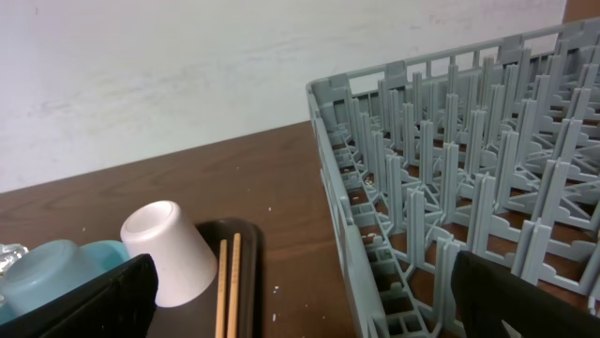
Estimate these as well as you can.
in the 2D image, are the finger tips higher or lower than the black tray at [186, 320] higher
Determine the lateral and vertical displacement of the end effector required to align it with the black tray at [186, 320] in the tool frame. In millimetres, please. 103 millimeters left, 172 millimeters down
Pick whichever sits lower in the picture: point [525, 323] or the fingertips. point [525, 323]
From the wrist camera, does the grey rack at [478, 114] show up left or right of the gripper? right
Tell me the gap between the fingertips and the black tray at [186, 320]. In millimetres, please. 235 millimeters
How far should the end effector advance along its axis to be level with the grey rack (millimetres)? 234 millimeters
